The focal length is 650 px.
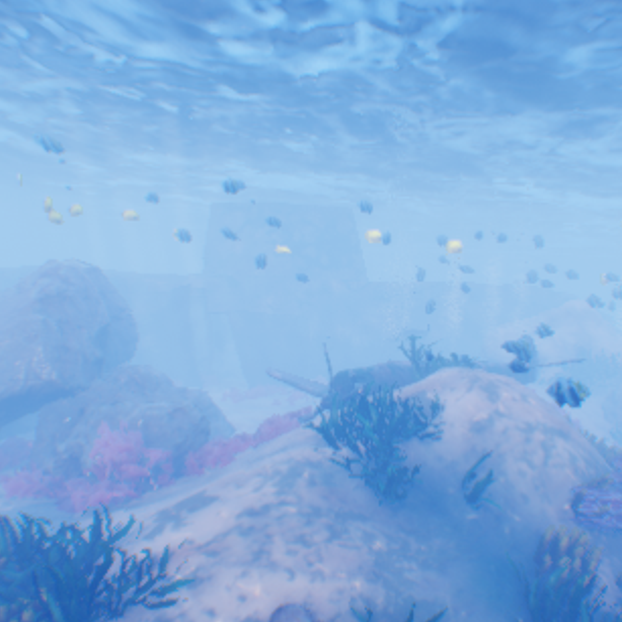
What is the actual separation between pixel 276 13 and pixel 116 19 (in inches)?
187

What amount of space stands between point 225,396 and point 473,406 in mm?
19895

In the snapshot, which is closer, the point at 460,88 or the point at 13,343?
the point at 13,343

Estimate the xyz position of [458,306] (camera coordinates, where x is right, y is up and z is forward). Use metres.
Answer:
(9.63, 0.28, 40.85)

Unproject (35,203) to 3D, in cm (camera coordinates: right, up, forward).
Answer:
(-2835, 1127, 7033)

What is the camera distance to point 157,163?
40888mm

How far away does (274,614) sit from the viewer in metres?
9.29

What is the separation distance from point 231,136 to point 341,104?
28.4 feet

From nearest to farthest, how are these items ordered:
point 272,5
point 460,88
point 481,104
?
point 272,5 < point 460,88 < point 481,104

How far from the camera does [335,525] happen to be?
11.2 m

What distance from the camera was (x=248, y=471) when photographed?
12.8 meters

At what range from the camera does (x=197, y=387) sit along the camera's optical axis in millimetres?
23995

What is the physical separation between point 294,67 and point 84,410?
1244cm

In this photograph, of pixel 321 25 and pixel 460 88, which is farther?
pixel 460 88

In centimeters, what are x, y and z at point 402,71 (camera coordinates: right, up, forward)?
(303, 775, 2073)

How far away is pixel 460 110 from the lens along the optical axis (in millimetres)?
24379

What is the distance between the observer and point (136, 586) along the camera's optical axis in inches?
403

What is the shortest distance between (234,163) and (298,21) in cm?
2179

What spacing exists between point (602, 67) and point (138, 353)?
2750 cm

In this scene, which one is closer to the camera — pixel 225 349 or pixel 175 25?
pixel 175 25

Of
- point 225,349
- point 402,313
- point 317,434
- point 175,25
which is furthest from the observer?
point 225,349

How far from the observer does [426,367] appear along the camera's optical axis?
18.2m

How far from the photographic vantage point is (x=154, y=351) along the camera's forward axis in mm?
37122
